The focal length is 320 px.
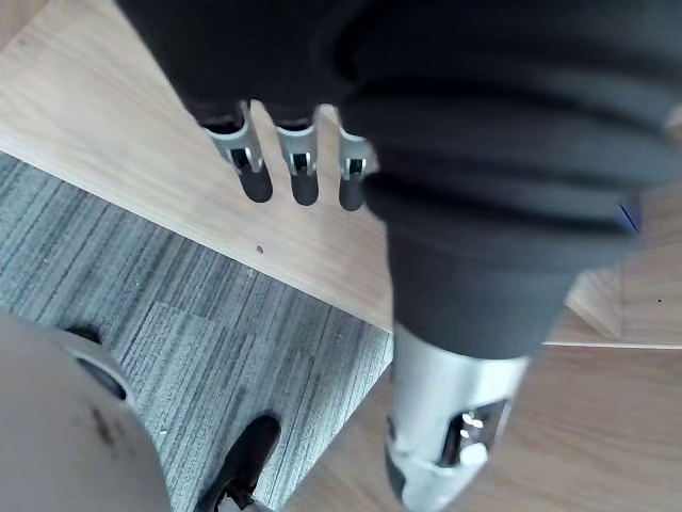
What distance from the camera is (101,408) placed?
166 millimetres

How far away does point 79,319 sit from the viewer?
0.461 m

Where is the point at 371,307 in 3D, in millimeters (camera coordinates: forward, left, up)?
(714, -49, -99)

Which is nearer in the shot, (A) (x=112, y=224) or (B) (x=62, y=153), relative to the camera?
(B) (x=62, y=153)

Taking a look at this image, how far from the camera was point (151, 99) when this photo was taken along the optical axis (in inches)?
19.30

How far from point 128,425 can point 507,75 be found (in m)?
0.237

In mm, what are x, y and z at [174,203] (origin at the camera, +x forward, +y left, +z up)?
(496, 271, 92)

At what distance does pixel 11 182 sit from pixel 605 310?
0.813m

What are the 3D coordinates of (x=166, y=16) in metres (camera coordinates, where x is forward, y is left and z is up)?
(0.045, 0.026, 0.035)

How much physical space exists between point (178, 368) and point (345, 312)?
344 mm

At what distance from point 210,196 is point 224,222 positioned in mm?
46

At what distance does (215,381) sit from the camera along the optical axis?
557mm

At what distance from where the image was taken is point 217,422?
551 millimetres

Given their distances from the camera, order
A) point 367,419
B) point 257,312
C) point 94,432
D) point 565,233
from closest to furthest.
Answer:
1. point 565,233
2. point 94,432
3. point 257,312
4. point 367,419

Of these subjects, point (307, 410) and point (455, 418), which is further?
point (307, 410)

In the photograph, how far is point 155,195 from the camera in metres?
0.482

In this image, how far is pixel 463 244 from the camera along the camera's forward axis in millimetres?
45

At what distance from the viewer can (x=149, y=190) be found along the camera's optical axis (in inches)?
18.85

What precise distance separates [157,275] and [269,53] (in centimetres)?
56.8

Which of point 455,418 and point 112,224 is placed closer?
point 455,418

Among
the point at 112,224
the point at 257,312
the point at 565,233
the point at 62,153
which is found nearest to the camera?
the point at 565,233

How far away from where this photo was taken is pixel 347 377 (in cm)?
71.3

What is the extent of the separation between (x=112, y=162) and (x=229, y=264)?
22.9 centimetres
